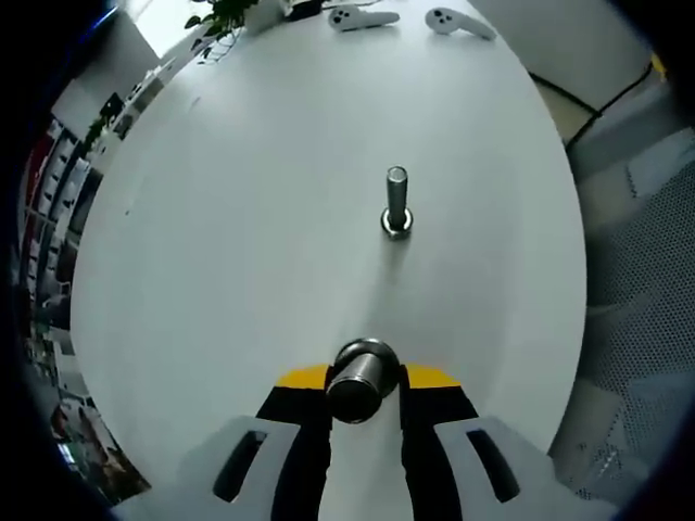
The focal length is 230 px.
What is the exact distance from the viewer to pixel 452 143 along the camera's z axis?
173mm

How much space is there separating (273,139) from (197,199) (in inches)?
4.23

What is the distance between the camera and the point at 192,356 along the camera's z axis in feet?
0.517

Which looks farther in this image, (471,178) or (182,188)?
(182,188)

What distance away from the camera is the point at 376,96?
0.199 meters

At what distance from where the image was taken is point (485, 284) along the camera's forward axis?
0.143 m

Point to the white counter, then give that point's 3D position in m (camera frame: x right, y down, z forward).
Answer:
(239, 251), at (-0.104, -0.011, 0.174)

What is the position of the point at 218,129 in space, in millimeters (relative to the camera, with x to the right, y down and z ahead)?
(-197, -184, 228)

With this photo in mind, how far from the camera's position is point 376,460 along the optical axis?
4.80 inches

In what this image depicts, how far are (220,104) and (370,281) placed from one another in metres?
0.370

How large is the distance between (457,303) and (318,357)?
0.101 meters

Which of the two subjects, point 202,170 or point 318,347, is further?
point 202,170

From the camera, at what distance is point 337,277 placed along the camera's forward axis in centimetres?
15.8

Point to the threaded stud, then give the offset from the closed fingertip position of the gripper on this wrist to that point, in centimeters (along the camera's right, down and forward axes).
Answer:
[396,201], offset (1.9, -8.2, -1.4)

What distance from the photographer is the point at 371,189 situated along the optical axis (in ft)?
0.558

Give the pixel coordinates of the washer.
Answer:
(361, 380)

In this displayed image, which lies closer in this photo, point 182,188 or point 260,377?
point 260,377

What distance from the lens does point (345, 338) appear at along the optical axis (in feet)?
0.482

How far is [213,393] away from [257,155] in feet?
0.762

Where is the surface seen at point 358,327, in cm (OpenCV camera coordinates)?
(-0.3, 4.1, 14.8)
